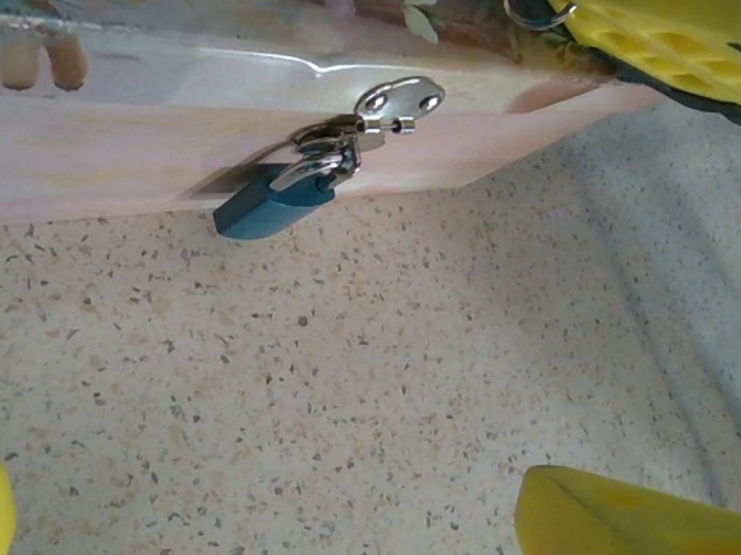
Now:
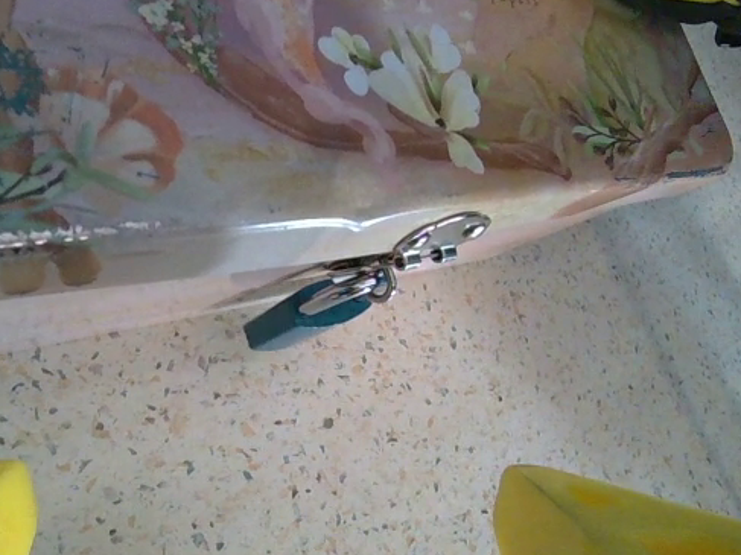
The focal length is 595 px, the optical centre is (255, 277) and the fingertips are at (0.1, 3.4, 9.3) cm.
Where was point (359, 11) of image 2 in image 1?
out of view
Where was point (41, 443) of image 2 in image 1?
[33, 310]
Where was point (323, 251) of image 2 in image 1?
[287, 96]
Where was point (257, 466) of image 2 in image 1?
[234, 351]
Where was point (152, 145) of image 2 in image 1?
out of view
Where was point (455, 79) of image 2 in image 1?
out of view
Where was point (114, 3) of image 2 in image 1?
out of view
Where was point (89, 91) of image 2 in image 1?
out of view
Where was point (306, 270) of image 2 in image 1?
[275, 149]
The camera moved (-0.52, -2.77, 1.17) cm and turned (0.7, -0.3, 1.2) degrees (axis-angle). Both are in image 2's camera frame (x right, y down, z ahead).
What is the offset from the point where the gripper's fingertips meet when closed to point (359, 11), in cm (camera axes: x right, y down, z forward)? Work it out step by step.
Same point in image 1: out of view, so can't triangulate
Depth by eye: about 10.7 cm
Right of the camera = (x - centre x) * depth / focal length = (359 - 255) * 10.7 / 595 = 1.9 cm
Down from the camera = (y - centre y) * depth / focal length = (11 - 277) * 10.7 / 595 = -4.8 cm
Offset = (right, down, depth) - fingertips = (1.9, -4.8, 10.7) - (0.1, 3.4, 9.3) = (1.8, -8.2, 1.4) cm
Would closing now pinch that exact spot? no
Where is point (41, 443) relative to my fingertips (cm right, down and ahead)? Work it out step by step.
Same point in image 1: (33, 310)
Lens distortion: small
Without the rotation = (33, 310) rotated by (-0.7, 0.3, -1.2) degrees = (37, 322)
Disparity in y = 322 - 443 = -121 px
Pixels from centre = 322 - 277 = 45 px
Depth = (focal length * move down - pixels from centre * move ahead) / disparity = (595 * (-2.77) - 45 * 1.17) / (-121) = (-1648.15 - 52.65) / (-121) = -1700.8 / (-121) = 14.1 cm
Right of the camera = (x - centre x) * depth / focal length = (41 - 255) * 14.1 / 595 = -5.1 cm
Down from the camera = (y - centre y) * depth / focal length = (443 - 277) * 14.1 / 595 = 3.9 cm
Offset = (right, down, depth) - fingertips = (-5.1, 3.9, 14.1) - (0.1, 3.4, 9.3) = (-5.2, 0.5, 4.8) cm
Would closing now pinch that exact spot? no
